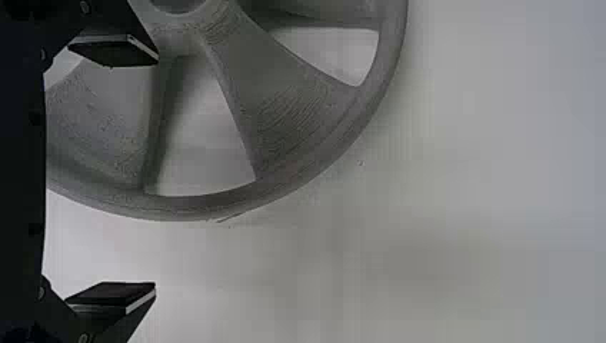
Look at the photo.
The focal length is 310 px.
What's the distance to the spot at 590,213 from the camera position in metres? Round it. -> 0.24 metres
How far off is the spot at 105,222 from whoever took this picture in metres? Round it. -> 0.22 metres
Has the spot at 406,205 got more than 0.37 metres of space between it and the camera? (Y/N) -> N
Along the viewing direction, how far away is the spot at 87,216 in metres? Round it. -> 0.22 metres
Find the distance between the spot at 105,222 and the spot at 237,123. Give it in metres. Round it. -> 0.12 metres
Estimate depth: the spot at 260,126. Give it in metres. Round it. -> 0.21 metres
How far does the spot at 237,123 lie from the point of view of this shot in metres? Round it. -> 0.21 metres
